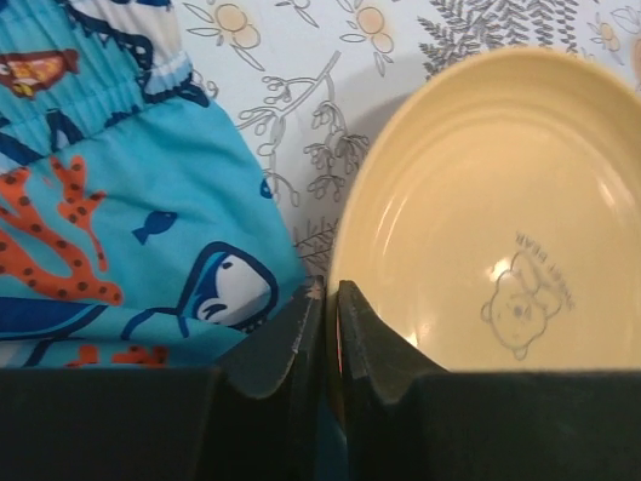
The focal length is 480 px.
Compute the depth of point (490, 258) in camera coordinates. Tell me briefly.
Somewhere near 18.5 cm.
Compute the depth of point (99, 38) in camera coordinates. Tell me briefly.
Somewhere near 10.8 cm.
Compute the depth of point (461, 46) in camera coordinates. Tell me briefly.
Somewhere near 20.7 cm.
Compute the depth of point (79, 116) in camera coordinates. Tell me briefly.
Somewhere near 11.4 cm.
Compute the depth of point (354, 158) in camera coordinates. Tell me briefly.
Somewhere near 17.8 cm.
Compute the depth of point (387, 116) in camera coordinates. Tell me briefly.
Somewhere near 18.6 cm.
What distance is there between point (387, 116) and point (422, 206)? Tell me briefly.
Roughly 3.9 cm.
